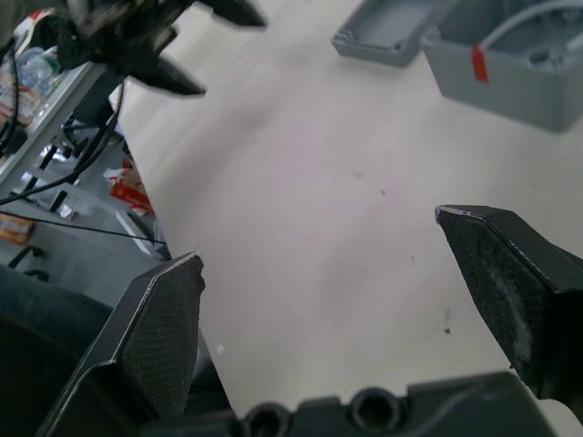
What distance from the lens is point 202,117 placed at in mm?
371

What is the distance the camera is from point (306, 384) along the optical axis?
178 mm

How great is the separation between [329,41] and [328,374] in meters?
0.29

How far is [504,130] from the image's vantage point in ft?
0.66

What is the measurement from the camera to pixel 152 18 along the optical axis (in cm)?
24.5

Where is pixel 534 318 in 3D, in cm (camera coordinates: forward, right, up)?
(6.4, 4.4, -1.9)

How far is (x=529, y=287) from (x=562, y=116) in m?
0.16

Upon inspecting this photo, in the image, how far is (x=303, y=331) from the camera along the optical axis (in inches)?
7.60

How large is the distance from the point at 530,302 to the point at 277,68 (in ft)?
1.11

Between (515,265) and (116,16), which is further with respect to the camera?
(116,16)

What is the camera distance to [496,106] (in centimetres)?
20.6

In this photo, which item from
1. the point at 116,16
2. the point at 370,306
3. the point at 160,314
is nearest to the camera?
the point at 160,314

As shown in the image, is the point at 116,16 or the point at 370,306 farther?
the point at 116,16

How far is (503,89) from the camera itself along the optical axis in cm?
19.4

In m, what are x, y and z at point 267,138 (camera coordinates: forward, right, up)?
(0.302, -0.021, 0.065)

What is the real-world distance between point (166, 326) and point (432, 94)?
0.23 metres

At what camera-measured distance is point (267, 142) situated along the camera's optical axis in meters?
0.30

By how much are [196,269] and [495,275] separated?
7.6cm

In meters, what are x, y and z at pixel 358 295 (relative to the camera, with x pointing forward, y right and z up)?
(0.190, 0.035, -0.042)

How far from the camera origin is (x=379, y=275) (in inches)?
7.51

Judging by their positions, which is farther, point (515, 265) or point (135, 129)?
point (135, 129)

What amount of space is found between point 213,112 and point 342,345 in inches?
10.83

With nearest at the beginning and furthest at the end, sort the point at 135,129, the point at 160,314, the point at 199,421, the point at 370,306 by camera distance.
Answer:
the point at 199,421 → the point at 160,314 → the point at 370,306 → the point at 135,129
